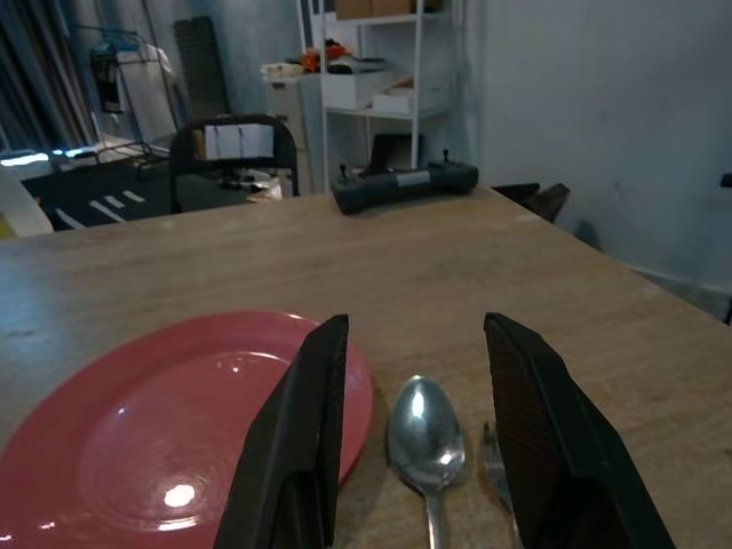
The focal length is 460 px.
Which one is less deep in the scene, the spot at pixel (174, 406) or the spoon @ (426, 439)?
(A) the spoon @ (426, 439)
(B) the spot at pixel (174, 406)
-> A
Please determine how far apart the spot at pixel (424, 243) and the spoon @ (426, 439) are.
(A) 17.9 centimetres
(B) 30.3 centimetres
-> B
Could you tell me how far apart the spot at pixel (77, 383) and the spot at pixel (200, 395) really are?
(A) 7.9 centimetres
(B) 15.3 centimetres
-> A
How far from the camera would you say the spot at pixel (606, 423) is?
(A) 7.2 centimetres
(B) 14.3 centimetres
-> A
